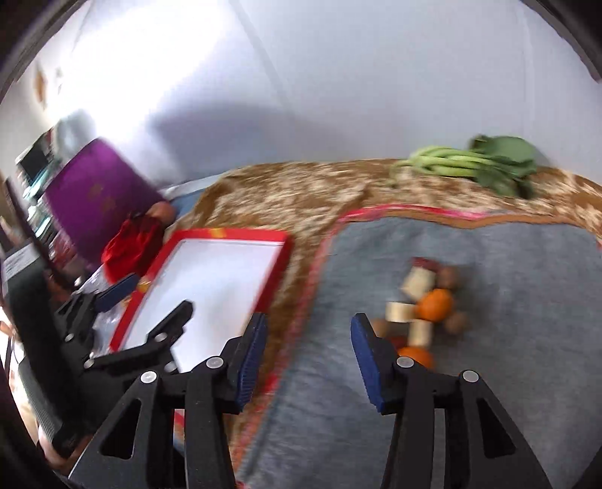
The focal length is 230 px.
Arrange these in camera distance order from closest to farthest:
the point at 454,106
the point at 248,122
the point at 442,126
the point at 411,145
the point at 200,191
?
the point at 454,106 → the point at 442,126 → the point at 411,145 → the point at 248,122 → the point at 200,191

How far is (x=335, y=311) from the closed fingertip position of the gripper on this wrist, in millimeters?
110

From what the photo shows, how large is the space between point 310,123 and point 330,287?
0.281 m

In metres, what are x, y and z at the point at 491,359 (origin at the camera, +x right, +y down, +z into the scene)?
(0.166, 0.092, 0.144)

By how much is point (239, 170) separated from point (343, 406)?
445 millimetres

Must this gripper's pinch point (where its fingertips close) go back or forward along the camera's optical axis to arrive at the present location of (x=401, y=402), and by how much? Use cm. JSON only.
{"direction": "back", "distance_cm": 6.8}

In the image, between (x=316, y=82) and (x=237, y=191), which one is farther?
(x=237, y=191)

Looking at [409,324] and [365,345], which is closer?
[365,345]

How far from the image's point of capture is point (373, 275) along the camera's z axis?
0.776ft

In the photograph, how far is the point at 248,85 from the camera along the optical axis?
0.311m

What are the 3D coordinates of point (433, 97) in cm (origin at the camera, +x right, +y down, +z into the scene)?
(17.4, -22.2, 22.6)

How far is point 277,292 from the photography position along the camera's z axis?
265mm

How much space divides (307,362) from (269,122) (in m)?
0.393

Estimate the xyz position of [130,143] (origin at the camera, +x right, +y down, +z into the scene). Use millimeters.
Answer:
(-602, -390, 542)

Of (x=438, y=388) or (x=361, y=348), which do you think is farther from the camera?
(x=361, y=348)

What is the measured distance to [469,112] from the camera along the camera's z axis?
21.5cm

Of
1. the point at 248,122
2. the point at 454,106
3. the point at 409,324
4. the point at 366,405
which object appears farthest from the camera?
the point at 248,122

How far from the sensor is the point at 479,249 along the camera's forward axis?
19.6 centimetres

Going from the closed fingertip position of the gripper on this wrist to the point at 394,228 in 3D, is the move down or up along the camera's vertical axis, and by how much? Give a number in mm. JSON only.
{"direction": "up", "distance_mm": 69}

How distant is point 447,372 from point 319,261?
0.591 feet

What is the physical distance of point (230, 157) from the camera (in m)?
0.482

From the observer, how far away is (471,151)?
0.247 metres

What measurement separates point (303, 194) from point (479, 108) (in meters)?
0.308

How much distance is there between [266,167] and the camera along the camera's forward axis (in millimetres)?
435

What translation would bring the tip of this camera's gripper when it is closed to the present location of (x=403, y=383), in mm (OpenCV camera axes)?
(32, 7, -63)

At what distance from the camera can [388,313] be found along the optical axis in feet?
0.703
